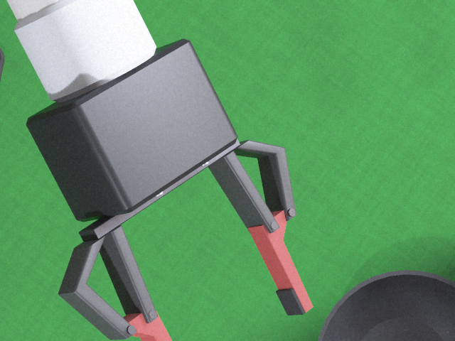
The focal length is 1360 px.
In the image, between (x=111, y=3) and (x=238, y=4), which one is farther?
(x=238, y=4)

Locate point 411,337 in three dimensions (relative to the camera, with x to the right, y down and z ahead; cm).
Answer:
(12.8, 11.6, 94.4)

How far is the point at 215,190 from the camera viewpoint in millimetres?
966

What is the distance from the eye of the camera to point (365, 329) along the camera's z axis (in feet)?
3.094

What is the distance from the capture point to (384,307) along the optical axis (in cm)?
94.2

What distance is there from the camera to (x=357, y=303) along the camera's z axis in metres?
0.930

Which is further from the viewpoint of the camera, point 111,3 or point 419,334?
point 419,334

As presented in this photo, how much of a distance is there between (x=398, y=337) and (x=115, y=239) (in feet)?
1.062

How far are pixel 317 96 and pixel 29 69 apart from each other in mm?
209

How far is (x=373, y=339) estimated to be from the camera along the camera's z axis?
944mm

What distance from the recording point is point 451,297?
0.926 m

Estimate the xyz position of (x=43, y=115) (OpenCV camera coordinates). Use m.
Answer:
(-0.093, -0.028, 0.687)

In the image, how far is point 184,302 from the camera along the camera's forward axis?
0.952m

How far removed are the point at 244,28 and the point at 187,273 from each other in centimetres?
18.3

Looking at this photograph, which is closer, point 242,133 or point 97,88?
point 97,88

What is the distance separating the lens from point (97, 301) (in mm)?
675

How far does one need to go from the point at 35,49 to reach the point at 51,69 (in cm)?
1.3

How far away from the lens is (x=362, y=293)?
92.4cm

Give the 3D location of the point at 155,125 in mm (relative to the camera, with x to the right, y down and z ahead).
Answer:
(-37, -23, 687)

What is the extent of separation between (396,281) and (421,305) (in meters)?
0.031

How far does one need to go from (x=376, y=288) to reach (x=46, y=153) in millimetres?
313
